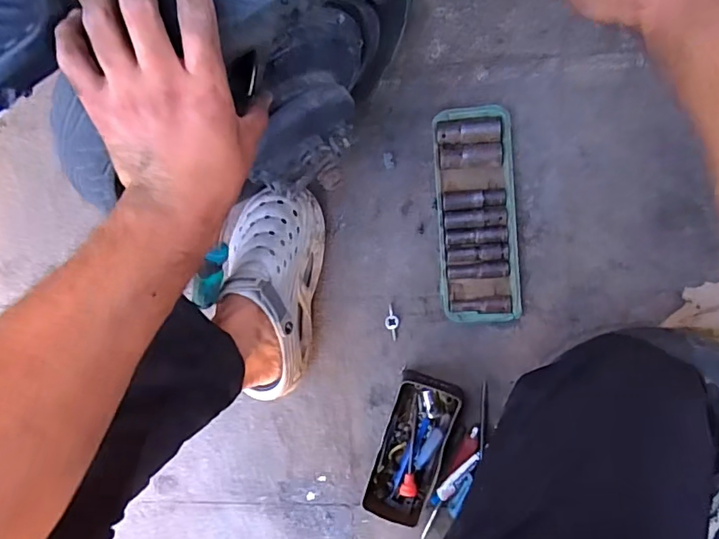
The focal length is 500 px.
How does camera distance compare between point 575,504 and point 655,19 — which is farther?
point 575,504

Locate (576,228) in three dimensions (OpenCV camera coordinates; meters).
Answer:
(0.281, -0.053, 0.625)

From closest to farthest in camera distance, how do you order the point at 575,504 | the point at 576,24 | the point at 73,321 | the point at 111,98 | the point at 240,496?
the point at 73,321 → the point at 111,98 → the point at 575,504 → the point at 576,24 → the point at 240,496

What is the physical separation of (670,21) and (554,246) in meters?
0.335

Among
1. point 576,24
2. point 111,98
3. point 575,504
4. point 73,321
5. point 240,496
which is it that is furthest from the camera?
point 240,496

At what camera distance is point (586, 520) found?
1.249 feet

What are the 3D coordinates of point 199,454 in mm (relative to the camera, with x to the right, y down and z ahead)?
(-234, 275, 754)

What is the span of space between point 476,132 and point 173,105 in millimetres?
395

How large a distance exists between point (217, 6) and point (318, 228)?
364 mm

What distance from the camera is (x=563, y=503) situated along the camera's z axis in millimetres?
386

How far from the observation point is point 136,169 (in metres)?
0.331

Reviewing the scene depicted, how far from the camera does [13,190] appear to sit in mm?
777

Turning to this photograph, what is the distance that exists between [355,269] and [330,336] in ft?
0.334

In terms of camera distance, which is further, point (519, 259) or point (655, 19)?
point (519, 259)

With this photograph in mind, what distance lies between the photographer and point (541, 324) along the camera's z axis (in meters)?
0.650

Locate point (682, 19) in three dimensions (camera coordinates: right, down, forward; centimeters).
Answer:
(21.8, -16.9, 32.0)

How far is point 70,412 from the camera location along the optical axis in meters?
0.264

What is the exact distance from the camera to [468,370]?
66.8 cm

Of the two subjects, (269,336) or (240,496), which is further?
(240,496)

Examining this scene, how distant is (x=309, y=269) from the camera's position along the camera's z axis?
2.174 feet

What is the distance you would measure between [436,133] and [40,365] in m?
0.499

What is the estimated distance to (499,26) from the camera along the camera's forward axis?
2.027ft

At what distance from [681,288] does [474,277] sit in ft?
0.870
